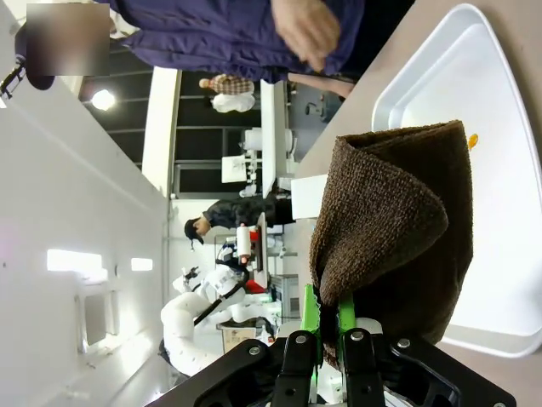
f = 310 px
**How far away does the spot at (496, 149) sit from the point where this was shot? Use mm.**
251 mm

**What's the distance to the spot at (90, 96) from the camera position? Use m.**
4.337 m

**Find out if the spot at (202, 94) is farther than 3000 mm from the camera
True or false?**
True

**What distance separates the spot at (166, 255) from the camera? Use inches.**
198.5 in

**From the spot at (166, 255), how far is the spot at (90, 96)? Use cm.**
300.8 cm

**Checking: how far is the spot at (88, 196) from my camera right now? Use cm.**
271.2 cm

